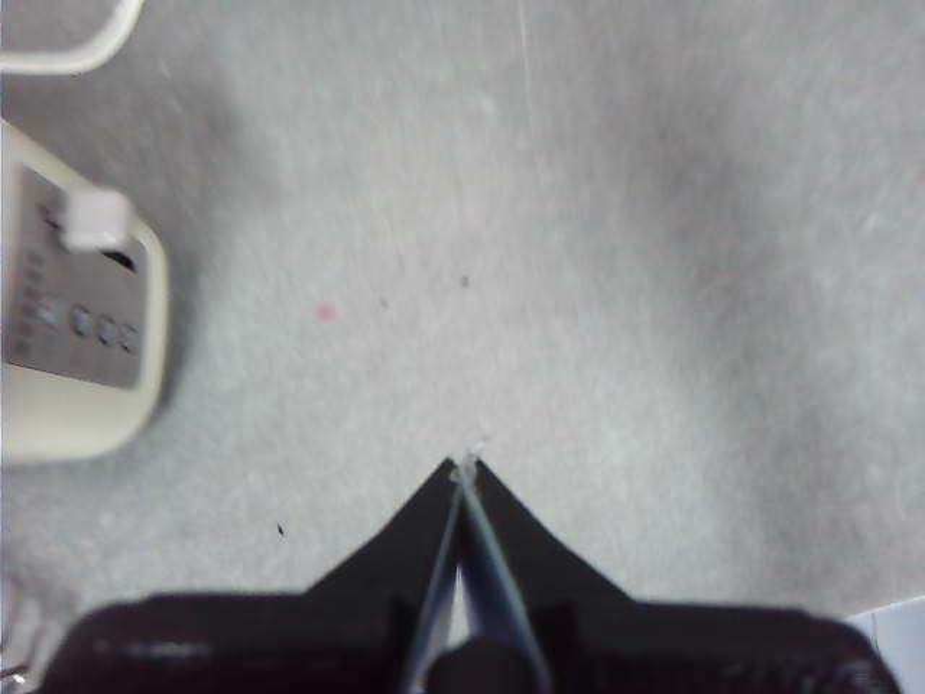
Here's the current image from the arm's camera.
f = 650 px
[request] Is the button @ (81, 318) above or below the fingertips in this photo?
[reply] Above.
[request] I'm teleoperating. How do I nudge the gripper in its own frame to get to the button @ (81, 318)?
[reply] Left: 178 millimeters / down: 24 millimeters / forward: 167 millimeters.
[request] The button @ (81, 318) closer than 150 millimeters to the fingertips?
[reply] Nope.
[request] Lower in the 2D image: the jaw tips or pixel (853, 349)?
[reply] The jaw tips.
